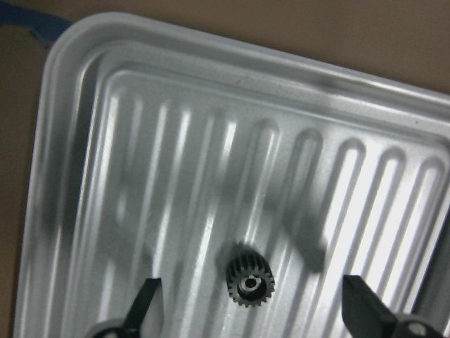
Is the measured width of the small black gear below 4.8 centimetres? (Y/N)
Y
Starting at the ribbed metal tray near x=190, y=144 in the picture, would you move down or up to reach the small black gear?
down
